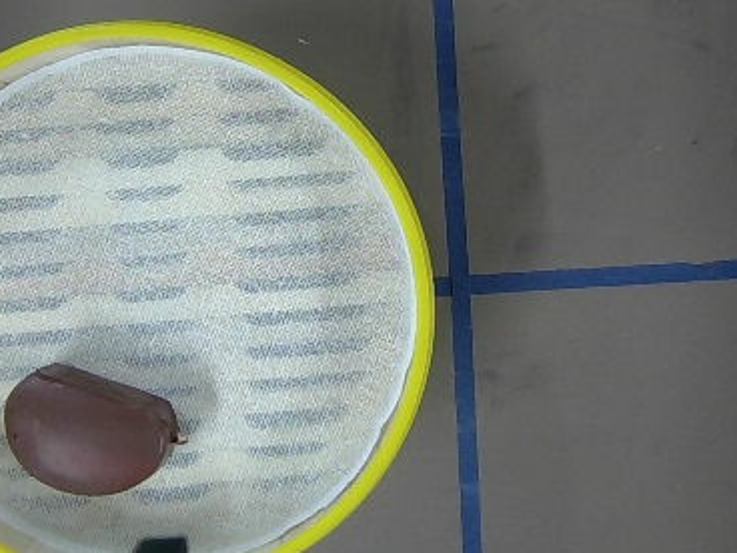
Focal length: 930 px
I'd like the distance from the camera to the spot at pixel (x=91, y=225).
Answer:
39.6 centimeters, roughly.
Estimate how far from the lens the spot at pixel (x=691, y=337) is.
Answer:
Its depth is about 47.2 centimeters.
For this image, is the spot at pixel (x=443, y=289) less than 22 centimeters away from the camera?
Answer:
No
What's the distance to the spot at pixel (x=457, y=355) from the camera position?
Answer:
47.6 centimeters or so.
Has the spot at pixel (x=563, y=259) got more than 100 centimeters of space between it and the camera?
Answer:
No
